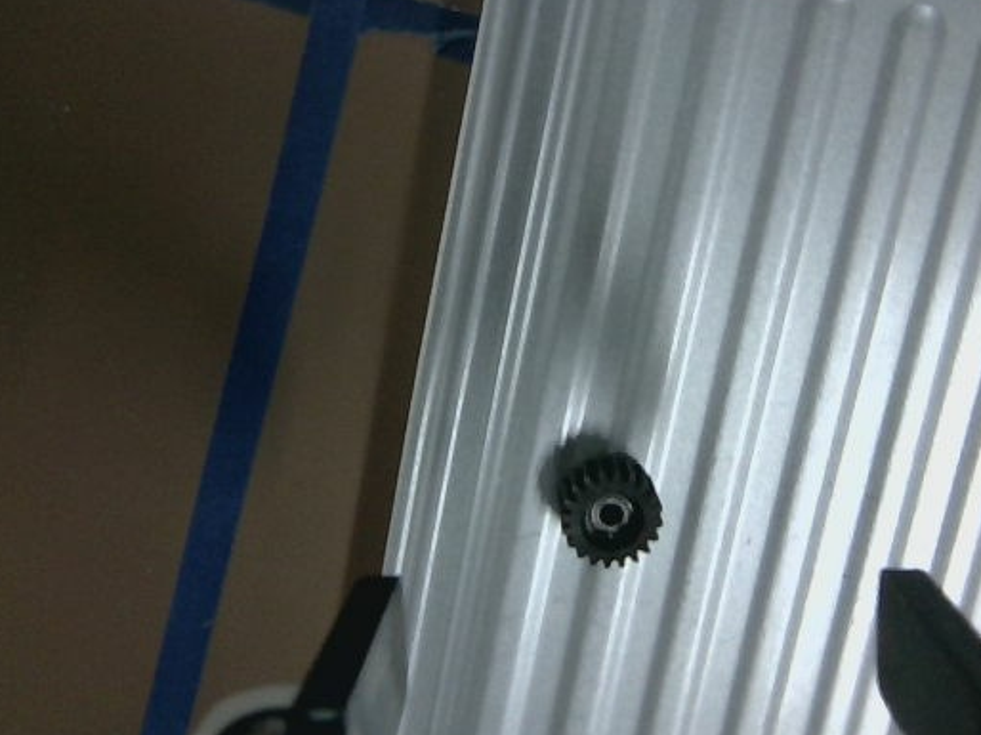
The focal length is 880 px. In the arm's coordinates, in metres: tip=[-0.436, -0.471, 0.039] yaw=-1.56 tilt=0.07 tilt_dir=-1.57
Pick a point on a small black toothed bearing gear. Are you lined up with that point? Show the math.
Small black toothed bearing gear: pixel (607, 493)
Going straight down, the gripper lands at: (621, 556)
Offset right in the image ~ -0.003 m
Offset up in the image ~ 0.013 m
Image right, in the arm's axes = (cos(yaw), sin(yaw)) = (cos(-1.56), sin(-1.56)) = (0.011, -1.000)
Image up, in the arm's axes = (-sin(yaw), cos(yaw)) = (1.000, 0.011)
Move = offset right * image right + offset up * image up = -0.003 * (0.011, -1.000) + 0.013 * (1.000, 0.011) = (0.013, 0.003) m
New position = tip + move = (-0.436, -0.471) + (0.013, 0.003) = (-0.423, -0.468) m
Length of the move = sqrt(0.013**2 + 0.003**2) = 0.013 m
Lined up (within 0.02 m)? 0.013 < 0.02, so yes
